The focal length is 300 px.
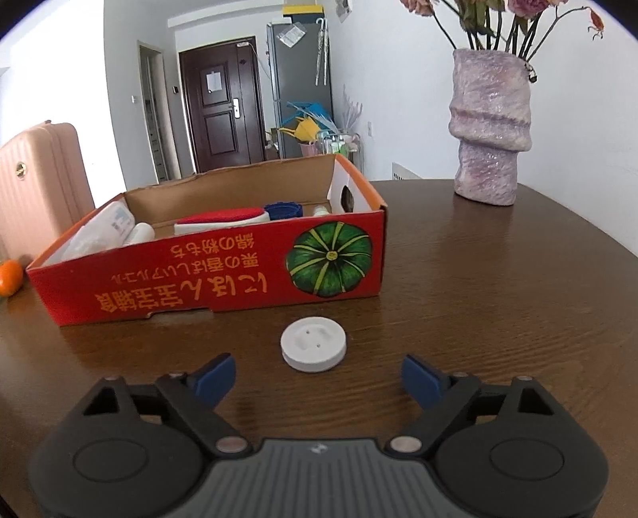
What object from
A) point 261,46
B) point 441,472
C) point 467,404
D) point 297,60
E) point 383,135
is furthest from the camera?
point 261,46

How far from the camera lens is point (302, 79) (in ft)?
7.496

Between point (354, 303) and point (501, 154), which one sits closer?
point (354, 303)

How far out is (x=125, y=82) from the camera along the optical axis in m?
1.864

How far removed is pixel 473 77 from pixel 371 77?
1.356 m

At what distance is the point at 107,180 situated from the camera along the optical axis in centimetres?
203.7

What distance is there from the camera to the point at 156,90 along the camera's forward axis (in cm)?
276.2

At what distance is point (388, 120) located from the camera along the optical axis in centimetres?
126.1

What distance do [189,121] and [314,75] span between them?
2461 millimetres

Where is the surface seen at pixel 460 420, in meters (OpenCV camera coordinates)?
(0.038, 0.036, 0.069)

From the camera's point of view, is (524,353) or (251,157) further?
(251,157)

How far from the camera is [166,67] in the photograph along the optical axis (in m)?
2.770

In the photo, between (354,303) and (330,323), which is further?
(354,303)

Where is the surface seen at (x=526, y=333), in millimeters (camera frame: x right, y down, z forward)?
(150, 33, 176)

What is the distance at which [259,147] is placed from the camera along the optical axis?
162.74 inches

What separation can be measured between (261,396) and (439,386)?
0.101 m

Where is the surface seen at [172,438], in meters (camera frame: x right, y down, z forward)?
(-0.033, 0.033, 0.054)

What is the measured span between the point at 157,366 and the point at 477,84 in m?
0.482

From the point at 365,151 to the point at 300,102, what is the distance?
1019 mm

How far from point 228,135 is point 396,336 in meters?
4.660

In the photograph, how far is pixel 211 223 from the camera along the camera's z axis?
276 mm

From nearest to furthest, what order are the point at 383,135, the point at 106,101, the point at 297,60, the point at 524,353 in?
the point at 524,353
the point at 383,135
the point at 106,101
the point at 297,60

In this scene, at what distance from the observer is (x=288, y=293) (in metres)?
0.214
